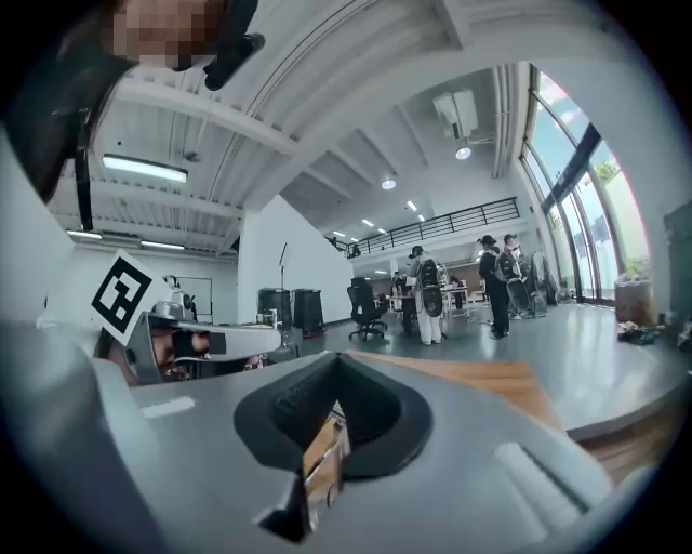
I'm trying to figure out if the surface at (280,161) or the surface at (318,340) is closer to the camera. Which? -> surface at (280,161)
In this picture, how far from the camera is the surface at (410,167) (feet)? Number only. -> 19.8
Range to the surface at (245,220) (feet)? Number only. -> 8.3
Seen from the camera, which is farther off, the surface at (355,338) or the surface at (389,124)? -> surface at (389,124)
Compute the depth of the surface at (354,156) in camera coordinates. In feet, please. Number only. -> 18.4
